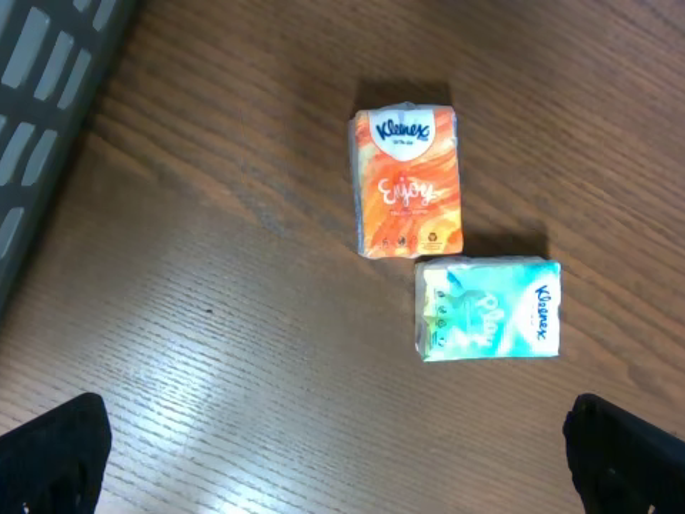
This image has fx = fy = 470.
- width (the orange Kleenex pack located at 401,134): 54 millimetres
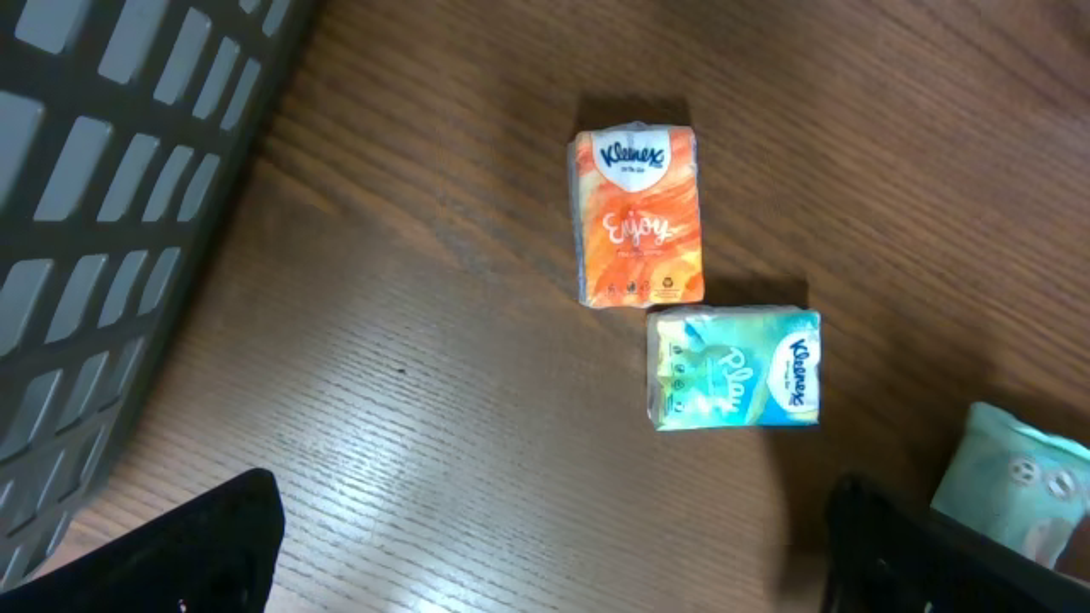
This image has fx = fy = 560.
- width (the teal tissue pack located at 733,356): 51 millimetres
